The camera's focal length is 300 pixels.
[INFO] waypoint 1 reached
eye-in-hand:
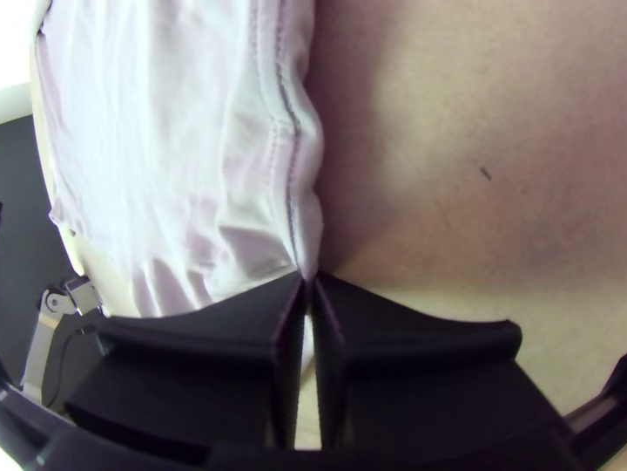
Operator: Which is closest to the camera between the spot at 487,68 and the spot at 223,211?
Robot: Between the spot at 487,68 and the spot at 223,211, the one that comes first in depth is the spot at 487,68.
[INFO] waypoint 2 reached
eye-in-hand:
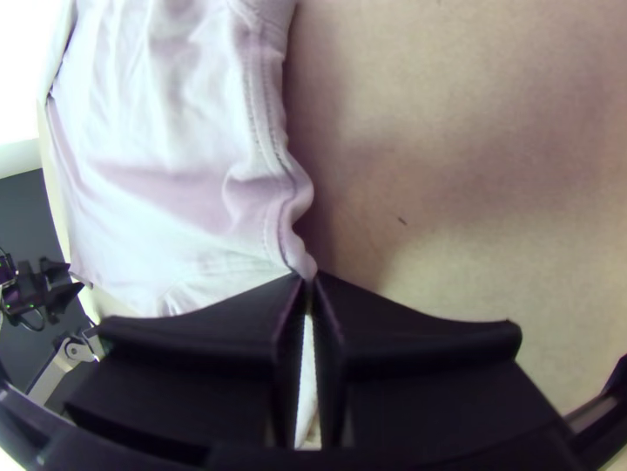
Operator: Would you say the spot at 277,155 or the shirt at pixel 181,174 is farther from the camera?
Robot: Between the spot at 277,155 and the shirt at pixel 181,174, the object deeper in the scene is the shirt at pixel 181,174.
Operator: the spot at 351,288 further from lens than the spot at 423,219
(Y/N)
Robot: N.
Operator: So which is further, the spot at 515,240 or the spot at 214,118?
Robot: Out of the spot at 515,240 and the spot at 214,118, the one further from the camera is the spot at 214,118.
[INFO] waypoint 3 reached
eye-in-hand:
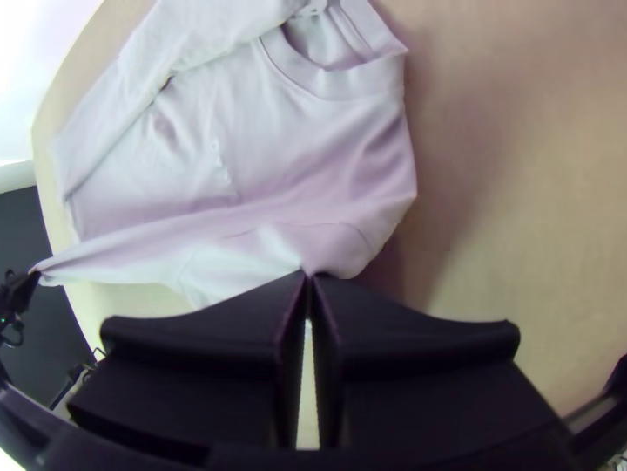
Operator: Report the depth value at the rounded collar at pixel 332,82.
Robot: The estimated depth of the rounded collar at pixel 332,82 from the camera is 16.3 centimetres.
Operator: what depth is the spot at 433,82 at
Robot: The estimated depth of the spot at 433,82 from the camera is 15.3 centimetres.
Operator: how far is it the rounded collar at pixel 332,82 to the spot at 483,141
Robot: The actual distance between the rounded collar at pixel 332,82 and the spot at 483,141 is close to 9.9 centimetres.
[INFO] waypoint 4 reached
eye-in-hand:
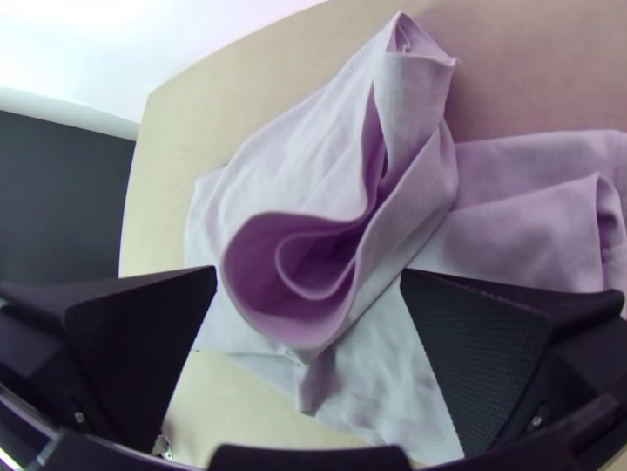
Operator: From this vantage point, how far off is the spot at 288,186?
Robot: The distance from the camera to the spot at 288,186 is 19.7 centimetres.
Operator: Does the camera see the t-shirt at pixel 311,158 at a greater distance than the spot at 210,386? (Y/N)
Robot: N.
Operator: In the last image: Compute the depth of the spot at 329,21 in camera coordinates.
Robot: From the lens, the spot at 329,21 is about 20.7 centimetres away.
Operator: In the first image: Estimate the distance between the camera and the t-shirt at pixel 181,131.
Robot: Looking through the camera, the t-shirt at pixel 181,131 is about 12.1 centimetres away.
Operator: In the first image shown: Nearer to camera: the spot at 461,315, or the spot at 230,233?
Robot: Between the spot at 461,315 and the spot at 230,233, the lens is nearest to the spot at 461,315.
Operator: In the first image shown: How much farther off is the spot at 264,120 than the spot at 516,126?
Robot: The difference in camera distance, the spot at 264,120 minus the spot at 516,126, is 3.2 centimetres.
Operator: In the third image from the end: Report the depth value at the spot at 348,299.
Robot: Looking through the camera, the spot at 348,299 is about 7.2 centimetres away.
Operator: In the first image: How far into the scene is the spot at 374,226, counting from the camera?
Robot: From where the picture was taken, the spot at 374,226 is about 9.4 centimetres away.
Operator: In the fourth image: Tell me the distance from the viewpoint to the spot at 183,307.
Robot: The z-distance from the camera to the spot at 183,307 is 8.5 centimetres.
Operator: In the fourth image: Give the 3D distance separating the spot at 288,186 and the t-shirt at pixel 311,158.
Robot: The real-world distance between the spot at 288,186 and the t-shirt at pixel 311,158 is approximately 2.6 centimetres.
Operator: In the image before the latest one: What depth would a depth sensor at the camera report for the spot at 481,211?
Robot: The camera is separated from the spot at 481,211 by 16.6 centimetres.
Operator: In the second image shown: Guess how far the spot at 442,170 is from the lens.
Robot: Relative to the camera, the spot at 442,170 sits at a depth of 9.5 centimetres.
